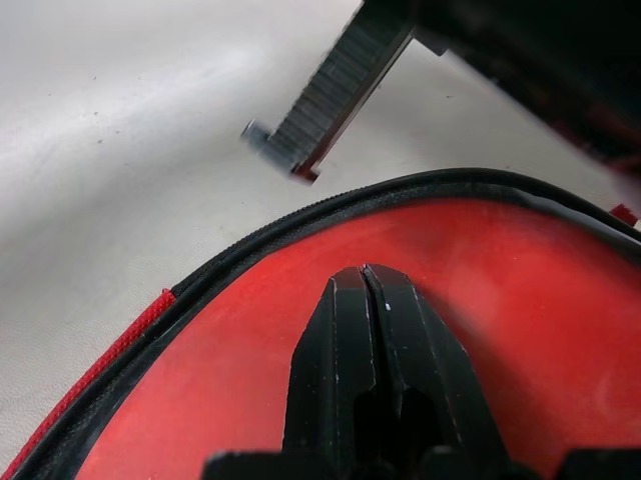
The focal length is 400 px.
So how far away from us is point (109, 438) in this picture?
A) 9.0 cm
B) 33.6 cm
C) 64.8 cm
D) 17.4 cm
A)
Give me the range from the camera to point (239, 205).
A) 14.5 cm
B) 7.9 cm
A)
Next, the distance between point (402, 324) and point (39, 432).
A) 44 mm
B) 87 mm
B)
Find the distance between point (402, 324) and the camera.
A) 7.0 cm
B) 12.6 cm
A)
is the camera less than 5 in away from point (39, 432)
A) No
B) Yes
B)
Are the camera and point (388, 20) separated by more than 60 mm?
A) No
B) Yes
B)
